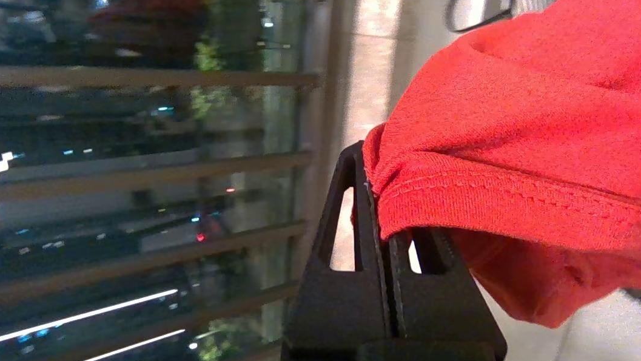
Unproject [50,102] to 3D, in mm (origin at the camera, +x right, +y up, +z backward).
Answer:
(-340, 98, -504)

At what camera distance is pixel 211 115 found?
1.835ft

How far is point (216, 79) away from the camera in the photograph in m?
0.544

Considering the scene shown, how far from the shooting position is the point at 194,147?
1.839ft

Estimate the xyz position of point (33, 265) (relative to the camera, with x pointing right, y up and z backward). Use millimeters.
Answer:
(-381, -113, -539)

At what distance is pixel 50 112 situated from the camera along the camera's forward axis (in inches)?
19.84

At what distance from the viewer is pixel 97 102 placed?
19.63 inches

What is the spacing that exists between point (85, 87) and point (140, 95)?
0.062 metres

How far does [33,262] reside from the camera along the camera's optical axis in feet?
1.768

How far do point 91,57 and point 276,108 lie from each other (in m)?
0.246

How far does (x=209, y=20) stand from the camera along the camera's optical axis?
0.515m

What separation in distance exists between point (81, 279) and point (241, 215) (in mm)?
235

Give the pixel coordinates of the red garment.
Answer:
(555, 128)

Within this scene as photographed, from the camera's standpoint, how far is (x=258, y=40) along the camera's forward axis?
55.1 cm

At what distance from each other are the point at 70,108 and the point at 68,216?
0.498 feet
